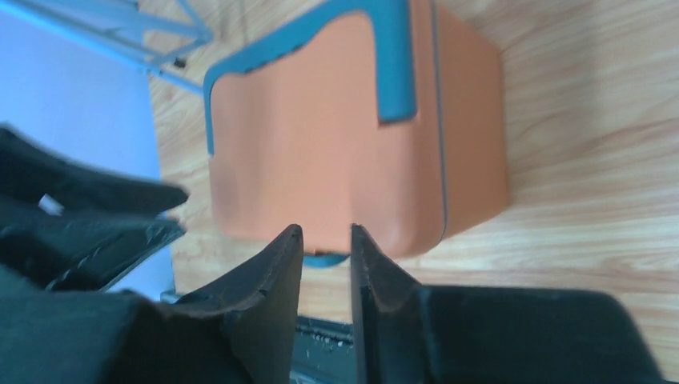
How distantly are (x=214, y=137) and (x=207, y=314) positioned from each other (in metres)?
0.263

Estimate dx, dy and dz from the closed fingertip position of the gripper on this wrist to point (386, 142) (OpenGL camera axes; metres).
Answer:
(0.031, 0.042, -0.024)

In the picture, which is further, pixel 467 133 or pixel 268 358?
pixel 467 133

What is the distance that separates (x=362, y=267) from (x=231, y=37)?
548 mm

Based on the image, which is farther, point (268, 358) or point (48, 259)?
point (48, 259)

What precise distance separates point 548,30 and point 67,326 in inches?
12.37

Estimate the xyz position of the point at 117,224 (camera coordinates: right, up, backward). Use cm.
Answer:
(-13.4, -2.1, -20.8)

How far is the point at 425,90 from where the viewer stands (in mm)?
174

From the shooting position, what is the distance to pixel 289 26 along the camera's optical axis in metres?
0.218

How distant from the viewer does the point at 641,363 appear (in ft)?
0.096

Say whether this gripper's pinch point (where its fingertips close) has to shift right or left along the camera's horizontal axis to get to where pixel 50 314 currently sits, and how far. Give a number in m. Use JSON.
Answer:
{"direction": "left", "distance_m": 0.022}

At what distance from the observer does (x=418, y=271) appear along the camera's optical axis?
1.130ft

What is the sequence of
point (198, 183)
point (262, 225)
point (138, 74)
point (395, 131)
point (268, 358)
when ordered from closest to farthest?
point (268, 358)
point (395, 131)
point (262, 225)
point (198, 183)
point (138, 74)

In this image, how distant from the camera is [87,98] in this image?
778 millimetres

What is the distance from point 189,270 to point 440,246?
0.590m

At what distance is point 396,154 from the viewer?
169 millimetres

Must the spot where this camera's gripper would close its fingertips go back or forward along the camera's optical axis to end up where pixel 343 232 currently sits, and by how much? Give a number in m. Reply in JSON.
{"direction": "forward", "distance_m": 0.050}

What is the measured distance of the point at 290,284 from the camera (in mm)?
121

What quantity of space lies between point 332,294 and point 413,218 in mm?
290

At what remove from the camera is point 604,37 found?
23.0 centimetres

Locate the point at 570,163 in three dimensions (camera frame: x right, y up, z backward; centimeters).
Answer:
(17.1, 1.9, -24.9)

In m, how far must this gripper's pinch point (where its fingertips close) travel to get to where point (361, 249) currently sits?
0.043

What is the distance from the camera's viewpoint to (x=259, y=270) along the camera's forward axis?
9.3 centimetres

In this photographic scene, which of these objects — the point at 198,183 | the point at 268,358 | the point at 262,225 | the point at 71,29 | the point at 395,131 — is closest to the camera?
the point at 268,358

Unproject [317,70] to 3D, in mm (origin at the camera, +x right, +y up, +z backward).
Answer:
(-11, 71, -203)

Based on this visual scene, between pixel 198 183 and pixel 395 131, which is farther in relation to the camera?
pixel 198 183

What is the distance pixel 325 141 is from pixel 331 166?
16 mm
